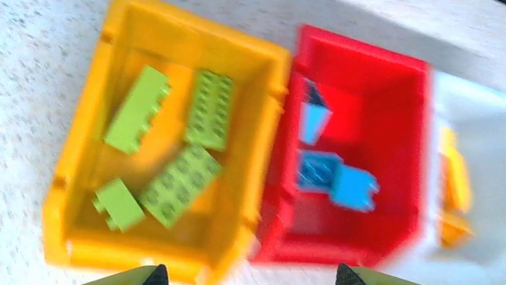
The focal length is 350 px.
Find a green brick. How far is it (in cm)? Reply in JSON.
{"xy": [143, 100], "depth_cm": 25.1}
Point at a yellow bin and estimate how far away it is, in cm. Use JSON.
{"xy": [145, 30], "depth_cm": 23.9}
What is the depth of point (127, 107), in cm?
24.7
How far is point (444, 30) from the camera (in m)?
0.399
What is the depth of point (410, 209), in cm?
27.1
